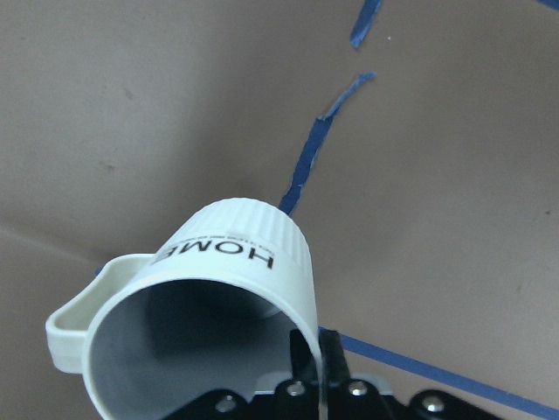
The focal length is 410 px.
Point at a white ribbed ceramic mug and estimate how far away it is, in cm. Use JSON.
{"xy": [181, 352], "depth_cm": 18.6}
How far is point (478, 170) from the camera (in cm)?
25.5
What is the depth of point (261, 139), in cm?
24.6
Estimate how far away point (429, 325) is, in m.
0.291
